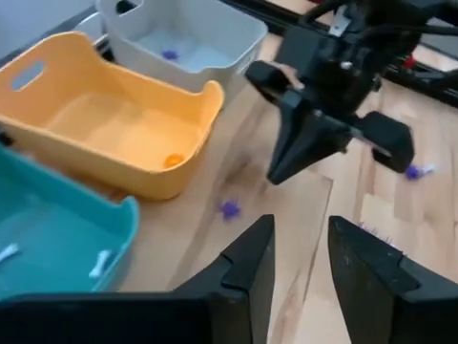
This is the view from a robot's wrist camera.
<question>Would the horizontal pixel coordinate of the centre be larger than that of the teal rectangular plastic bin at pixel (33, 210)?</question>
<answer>yes</answer>
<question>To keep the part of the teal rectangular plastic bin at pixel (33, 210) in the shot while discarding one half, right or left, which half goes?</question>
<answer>right</answer>
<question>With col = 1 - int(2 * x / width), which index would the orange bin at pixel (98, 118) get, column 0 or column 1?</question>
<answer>column 1</answer>
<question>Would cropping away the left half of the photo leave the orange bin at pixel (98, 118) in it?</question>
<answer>no</answer>
